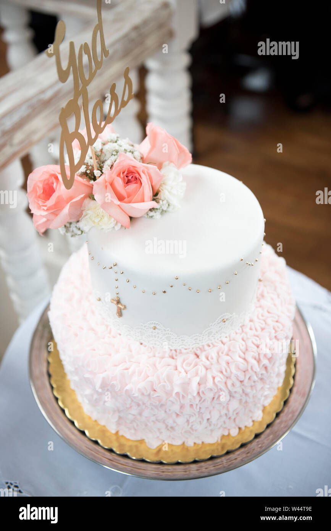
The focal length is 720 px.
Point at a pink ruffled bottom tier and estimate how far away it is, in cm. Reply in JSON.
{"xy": [174, 374], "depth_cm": 63.9}
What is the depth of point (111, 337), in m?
0.676
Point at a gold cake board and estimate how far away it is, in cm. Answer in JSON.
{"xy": [164, 448], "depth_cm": 69.3}
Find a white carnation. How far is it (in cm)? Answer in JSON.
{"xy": [171, 186], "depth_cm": 63.1}
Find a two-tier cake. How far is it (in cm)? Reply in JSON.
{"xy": [166, 291], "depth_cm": 61.6}
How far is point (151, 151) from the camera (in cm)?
64.4
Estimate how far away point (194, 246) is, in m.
0.621
